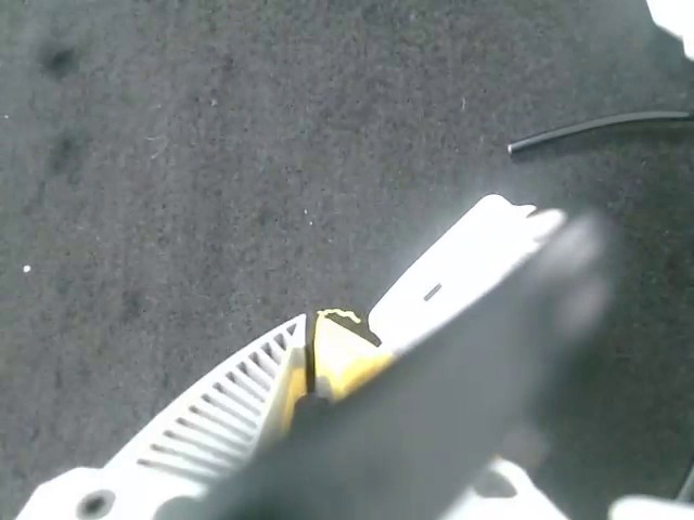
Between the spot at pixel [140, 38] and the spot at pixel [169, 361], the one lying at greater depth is the spot at pixel [140, 38].
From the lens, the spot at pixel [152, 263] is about 161mm away.
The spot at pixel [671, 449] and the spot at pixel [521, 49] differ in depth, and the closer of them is the spot at pixel [671, 449].
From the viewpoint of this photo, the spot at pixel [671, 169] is 147mm away.
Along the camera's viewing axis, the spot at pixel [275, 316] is 153mm out.
